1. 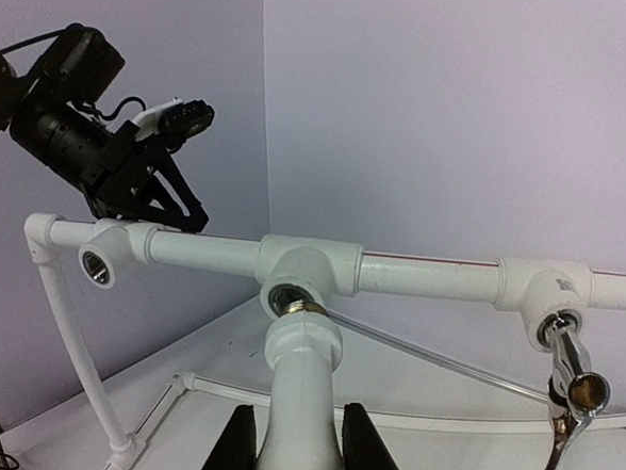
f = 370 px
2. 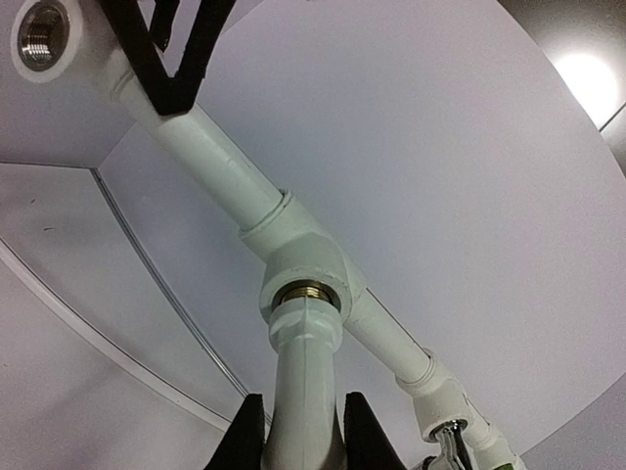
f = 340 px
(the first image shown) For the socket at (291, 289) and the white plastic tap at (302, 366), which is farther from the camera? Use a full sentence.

Between the socket at (291, 289) and the white plastic tap at (302, 366), the object deeper in the scene is the socket.

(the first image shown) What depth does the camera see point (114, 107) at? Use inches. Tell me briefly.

Point (114, 107) appears at a camera distance of 20.8 in.

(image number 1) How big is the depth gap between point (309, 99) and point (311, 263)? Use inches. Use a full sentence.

Point (309, 99) is more remote from the camera than point (311, 263) by 20.4 in.

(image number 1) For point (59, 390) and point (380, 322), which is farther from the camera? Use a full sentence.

Out of point (59, 390) and point (380, 322), the one further from the camera is point (380, 322).

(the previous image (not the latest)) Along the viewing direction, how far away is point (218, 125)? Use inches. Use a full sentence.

The estimated depth of point (218, 125) from the camera is 28.0 in.

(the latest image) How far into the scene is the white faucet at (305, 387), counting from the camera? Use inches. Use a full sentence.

The distance between the lens and the white faucet at (305, 387) is 3.6 in.

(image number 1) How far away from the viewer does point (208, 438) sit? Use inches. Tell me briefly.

From the lens, point (208, 438) is about 19.6 in away.

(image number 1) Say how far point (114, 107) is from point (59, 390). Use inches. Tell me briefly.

Going straight from point (114, 107) to point (59, 390) covers 21.1 in.

